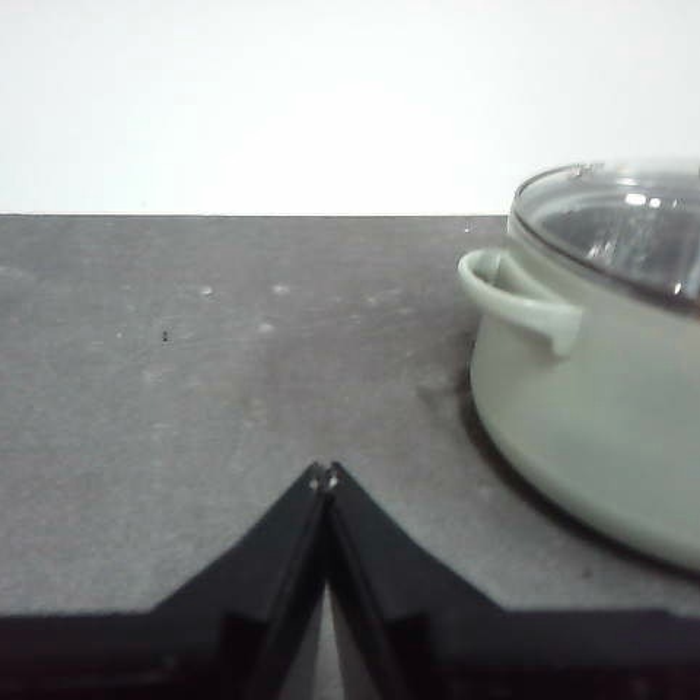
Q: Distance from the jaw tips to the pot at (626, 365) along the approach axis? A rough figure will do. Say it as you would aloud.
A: fifteen centimetres
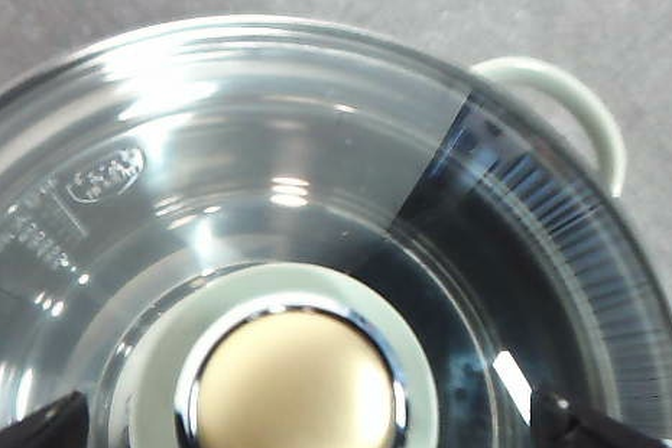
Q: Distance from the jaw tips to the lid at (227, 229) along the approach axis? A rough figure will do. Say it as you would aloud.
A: thirteen centimetres
